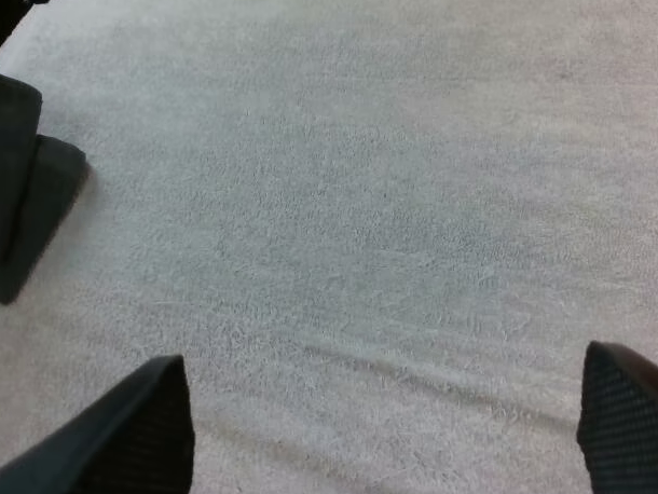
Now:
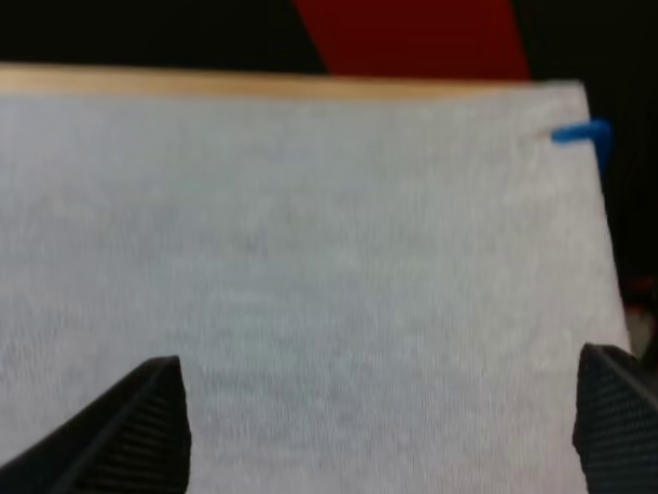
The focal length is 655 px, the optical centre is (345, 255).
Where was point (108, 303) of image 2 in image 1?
[416, 131]
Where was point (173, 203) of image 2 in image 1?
[479, 27]
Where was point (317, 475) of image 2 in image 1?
[642, 314]
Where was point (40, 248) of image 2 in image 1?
[350, 77]
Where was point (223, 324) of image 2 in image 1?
[535, 154]
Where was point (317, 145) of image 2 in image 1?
out of view
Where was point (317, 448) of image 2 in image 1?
[642, 287]
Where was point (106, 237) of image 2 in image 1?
[412, 65]
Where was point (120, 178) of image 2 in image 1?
[424, 3]
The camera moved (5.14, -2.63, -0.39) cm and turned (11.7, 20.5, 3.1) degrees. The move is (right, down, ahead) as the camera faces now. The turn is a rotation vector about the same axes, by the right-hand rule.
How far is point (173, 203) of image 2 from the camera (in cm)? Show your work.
Same point in image 1: (479, 27)
Lens distortion: small
Corrected for the turn = (479, 27) rotated by (-11.7, -20.5, -3.1) degrees = (232, 171)
Parallax in x = 232 - 173 = 59 px
Pixels from centre = 232 - 345 = -113 px
Depth = (focal length * move right - pixels from centre * move ahead) / parallax = (655 * 5.14 - (-113) * (-0.39)) / 59 = (3366.7 - 44.07) / 59 = 3322.63 / 59 = 56.3 cm
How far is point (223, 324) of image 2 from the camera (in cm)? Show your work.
Same point in image 1: (535, 154)
Lens distortion: small
Corrected for the turn = (535, 154) rotated by (-11.7, -20.5, -3.1) degrees = (292, 288)
Parallax in x = 292 - 223 = 69 px
Pixels from centre = 292 - 345 = -53 px
Depth = (focal length * move right - pixels from centre * move ahead) / parallax = (655 * 5.14 - (-53) * (-0.39)) / 69 = (3366.7 - 20.67) / 69 = 3346.03 / 69 = 48.5 cm
